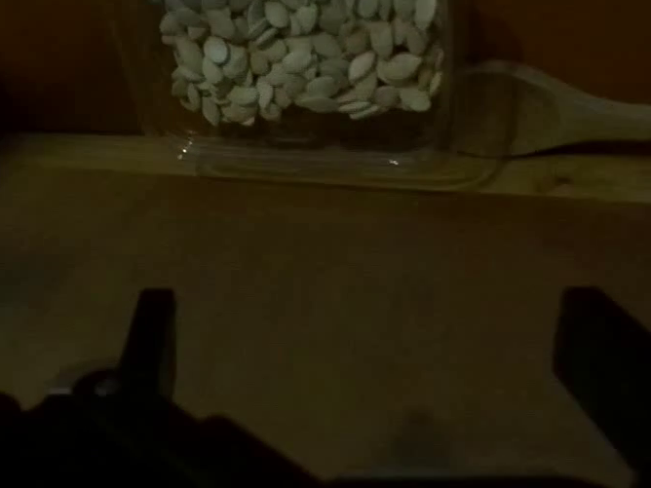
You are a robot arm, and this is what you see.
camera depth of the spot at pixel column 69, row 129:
54cm
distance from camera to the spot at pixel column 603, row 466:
28cm
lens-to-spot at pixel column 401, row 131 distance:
41cm
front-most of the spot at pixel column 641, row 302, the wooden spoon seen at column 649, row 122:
the spot at pixel column 641, row 302
